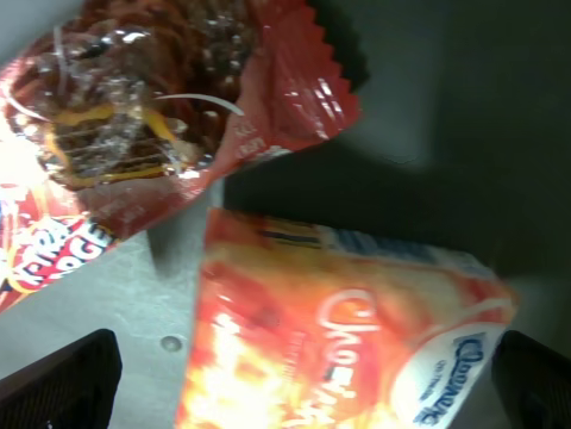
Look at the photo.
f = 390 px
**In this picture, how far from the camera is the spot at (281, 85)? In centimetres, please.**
about 8.0 centimetres

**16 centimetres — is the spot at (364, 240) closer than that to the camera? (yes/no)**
yes

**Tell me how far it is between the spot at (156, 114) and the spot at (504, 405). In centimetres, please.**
about 10.1 centimetres

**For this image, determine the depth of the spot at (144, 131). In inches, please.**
about 3.1 inches

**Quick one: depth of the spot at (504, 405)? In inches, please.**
about 3.5 inches

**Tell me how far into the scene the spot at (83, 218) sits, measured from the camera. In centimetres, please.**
about 8.9 centimetres

